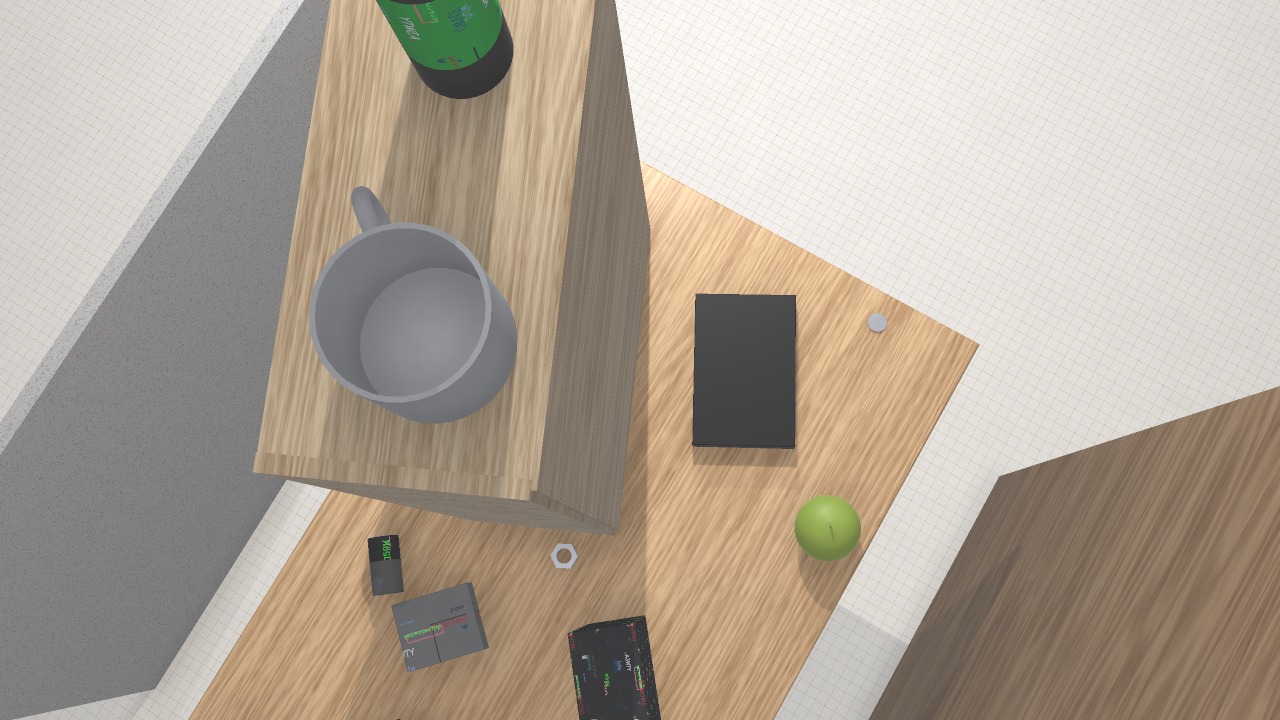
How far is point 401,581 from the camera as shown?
1.232 m

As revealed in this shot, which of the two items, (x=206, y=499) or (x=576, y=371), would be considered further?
(x=206, y=499)

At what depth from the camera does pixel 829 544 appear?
1.175 metres

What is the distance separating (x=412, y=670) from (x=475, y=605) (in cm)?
9.2

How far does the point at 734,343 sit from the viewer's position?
125.7 centimetres

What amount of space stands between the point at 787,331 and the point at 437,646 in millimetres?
501

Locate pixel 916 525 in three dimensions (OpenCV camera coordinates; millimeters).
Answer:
(449, 269, 1873)

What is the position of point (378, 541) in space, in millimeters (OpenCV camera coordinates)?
(-278, 193, 1227)

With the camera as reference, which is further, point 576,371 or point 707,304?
point 707,304

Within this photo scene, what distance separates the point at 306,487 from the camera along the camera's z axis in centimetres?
193.8

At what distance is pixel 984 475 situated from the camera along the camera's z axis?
1.881 meters

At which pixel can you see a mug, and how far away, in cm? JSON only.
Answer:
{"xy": [411, 319], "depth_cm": 65.1}

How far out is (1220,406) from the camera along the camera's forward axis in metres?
1.074

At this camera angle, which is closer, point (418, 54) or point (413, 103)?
point (418, 54)

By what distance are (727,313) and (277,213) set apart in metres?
0.596

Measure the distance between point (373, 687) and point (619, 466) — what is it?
36.2 centimetres

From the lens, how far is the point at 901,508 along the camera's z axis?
6.164 feet

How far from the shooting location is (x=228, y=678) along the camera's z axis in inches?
48.91

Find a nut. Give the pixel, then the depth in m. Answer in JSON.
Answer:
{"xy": [557, 551], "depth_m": 1.234}
